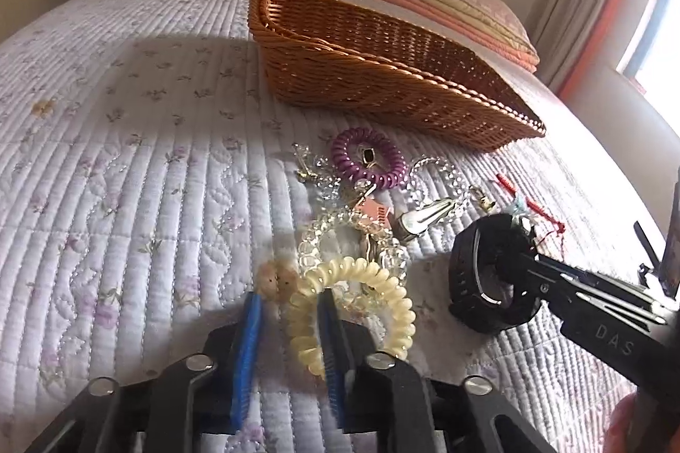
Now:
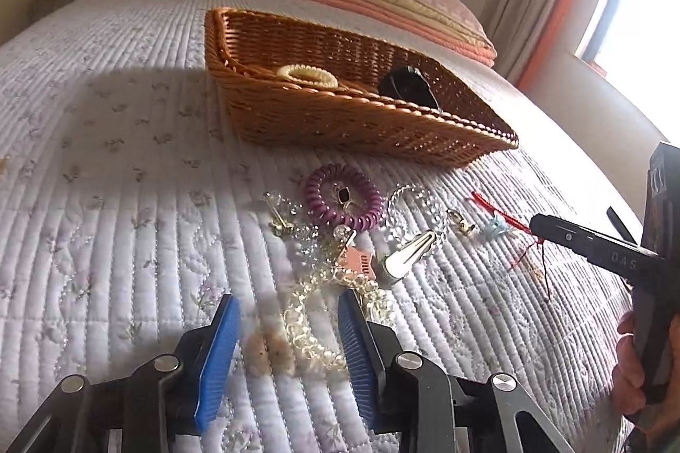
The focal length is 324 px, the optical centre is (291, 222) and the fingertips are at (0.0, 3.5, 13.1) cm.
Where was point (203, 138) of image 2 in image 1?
[240, 96]
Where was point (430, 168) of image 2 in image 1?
[457, 148]
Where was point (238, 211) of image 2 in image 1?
[267, 157]
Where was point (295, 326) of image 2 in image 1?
[308, 257]
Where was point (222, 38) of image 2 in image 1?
[265, 7]
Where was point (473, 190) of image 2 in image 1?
[498, 174]
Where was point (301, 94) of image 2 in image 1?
[333, 55]
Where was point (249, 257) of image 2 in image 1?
[272, 197]
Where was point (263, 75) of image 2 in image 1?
[299, 36]
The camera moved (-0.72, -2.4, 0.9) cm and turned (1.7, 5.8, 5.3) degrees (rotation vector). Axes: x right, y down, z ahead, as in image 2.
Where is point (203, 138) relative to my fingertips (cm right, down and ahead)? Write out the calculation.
Same point in image 1: (240, 96)
Lens distortion: too large to triangulate
Depth ≈ 21.4 cm
Right of the camera ≈ -6.1 cm
Down from the camera ≈ -5.9 cm
From the fingertips = (right, down, depth) − fingertips = (-6.1, -5.9, 21.4) − (0.0, 3.5, 13.1) = (-6.1, -9.4, 8.3) cm
Is that point where the fingertips would close? no
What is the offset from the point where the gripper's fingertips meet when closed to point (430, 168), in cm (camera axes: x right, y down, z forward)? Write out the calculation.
Same point in image 1: (457, 148)
Lens distortion: too large to triangulate
Depth ≈ 27.5 cm
Right of the camera ≈ 12.8 cm
Down from the camera ≈ -5.0 cm
From the fingertips = (right, down, depth) − fingertips = (12.8, -5.0, 27.5) − (0.0, 3.5, 13.1) = (12.8, -8.5, 14.4) cm
Is that point where the fingertips would close? no
